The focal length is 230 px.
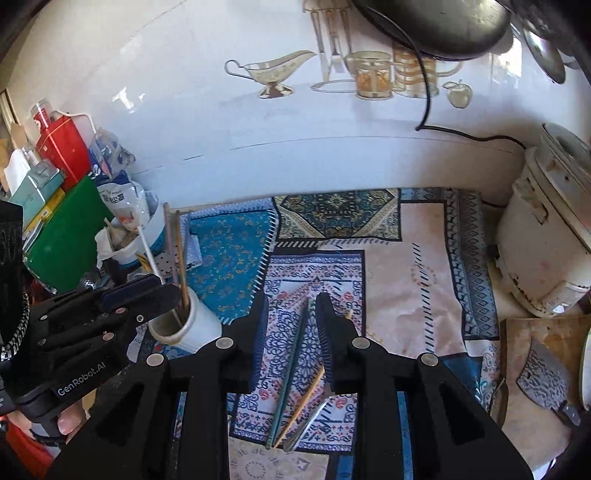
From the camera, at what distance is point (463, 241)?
12.99 inches

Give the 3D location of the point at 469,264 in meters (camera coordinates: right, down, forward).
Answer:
(0.332, 0.037, 0.322)

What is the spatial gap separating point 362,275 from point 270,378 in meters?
0.220

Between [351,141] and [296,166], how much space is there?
0.110 metres

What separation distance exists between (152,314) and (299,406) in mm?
242

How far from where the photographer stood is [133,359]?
334mm

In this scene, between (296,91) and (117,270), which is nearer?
(296,91)

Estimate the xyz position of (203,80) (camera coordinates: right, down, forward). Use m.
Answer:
(-0.136, -0.261, 0.275)

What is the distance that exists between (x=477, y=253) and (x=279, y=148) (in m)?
0.411

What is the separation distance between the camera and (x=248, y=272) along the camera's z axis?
0.417 m

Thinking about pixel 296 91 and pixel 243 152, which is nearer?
pixel 296 91

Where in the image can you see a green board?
[67,236]

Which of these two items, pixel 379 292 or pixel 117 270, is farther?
pixel 117 270

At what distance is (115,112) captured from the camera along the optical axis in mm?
315

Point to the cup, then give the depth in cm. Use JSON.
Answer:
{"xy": [188, 329], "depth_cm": 26.6}

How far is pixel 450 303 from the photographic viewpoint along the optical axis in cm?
28.7

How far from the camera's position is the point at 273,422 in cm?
24.1

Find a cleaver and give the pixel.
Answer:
(543, 377)

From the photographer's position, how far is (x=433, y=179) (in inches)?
13.59

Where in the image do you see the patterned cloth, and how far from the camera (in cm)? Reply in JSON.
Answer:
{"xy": [425, 288], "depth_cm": 31.9}

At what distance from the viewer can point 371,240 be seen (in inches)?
15.57

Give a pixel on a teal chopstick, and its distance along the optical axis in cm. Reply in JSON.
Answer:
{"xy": [290, 373], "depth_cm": 28.9}

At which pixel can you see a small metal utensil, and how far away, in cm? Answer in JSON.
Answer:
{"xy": [307, 423], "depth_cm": 23.6}
